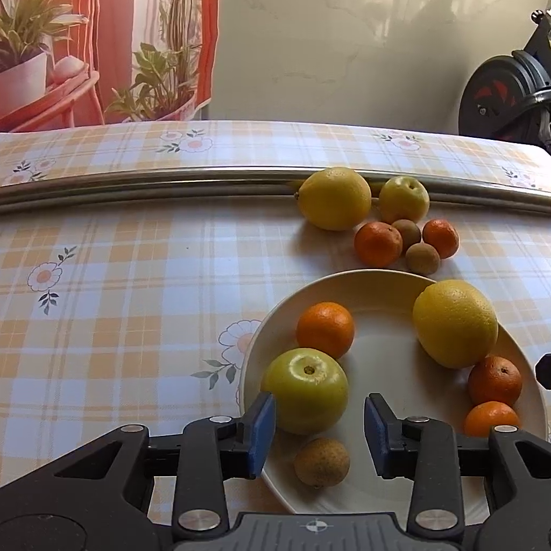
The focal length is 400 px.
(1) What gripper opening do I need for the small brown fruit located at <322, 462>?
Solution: around 3.0 cm
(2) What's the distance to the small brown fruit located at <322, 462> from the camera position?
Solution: around 19.5 cm
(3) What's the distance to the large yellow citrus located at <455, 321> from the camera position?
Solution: around 24.2 cm
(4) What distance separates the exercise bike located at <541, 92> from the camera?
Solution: around 95.1 cm
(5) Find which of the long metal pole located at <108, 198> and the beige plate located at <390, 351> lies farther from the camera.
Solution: the long metal pole
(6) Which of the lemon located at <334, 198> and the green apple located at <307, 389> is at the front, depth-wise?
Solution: the green apple
